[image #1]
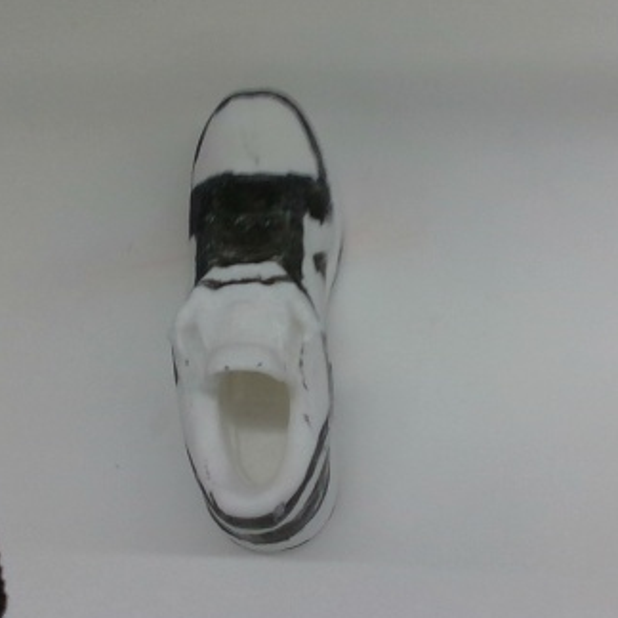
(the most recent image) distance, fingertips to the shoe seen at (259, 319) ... 0.144 m.
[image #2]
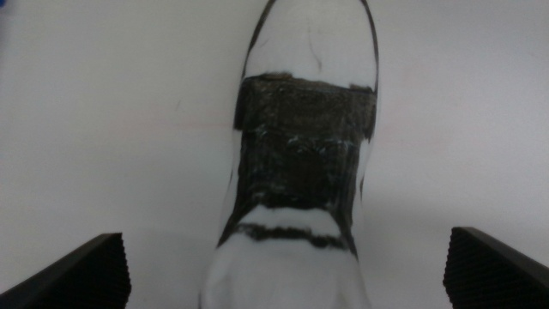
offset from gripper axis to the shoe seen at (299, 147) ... 0.002 m to the right, 0.035 m up.
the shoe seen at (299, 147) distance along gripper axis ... 0.006 m.
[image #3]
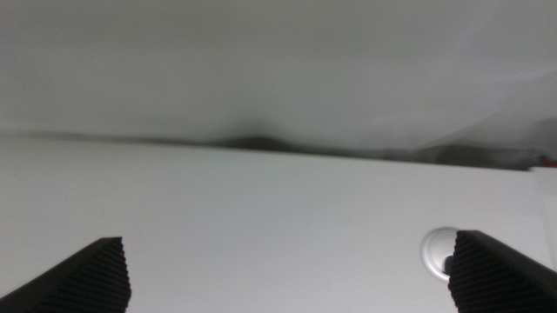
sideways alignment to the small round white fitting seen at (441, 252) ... 0.155 m to the right.
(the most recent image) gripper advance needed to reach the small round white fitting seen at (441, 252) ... 0.236 m.
